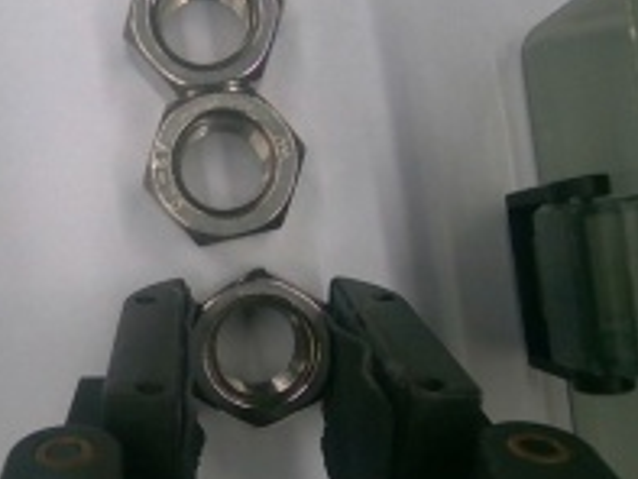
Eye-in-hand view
**Question:** Let me know the depth of the point at (539, 89). I need it in mm.
**Answer:** 113

**Question:** How far is the point at (234, 27) from where the picture was taken, in mm?
**Answer:** 109

**Question:** From the point at (234, 27), how far is the point at (309, 315), in mm?
**Answer:** 47

**Question:** Does the point at (451, 276) or the point at (309, 315) sit farther from the camera?
**Answer:** point at (451, 276)

**Question:** For this image, determine the depth of the point at (250, 147). I need it in mm.
**Answer:** 110

**Question:** Give me the depth of the point at (105, 95). I need it in mm.
**Answer:** 106

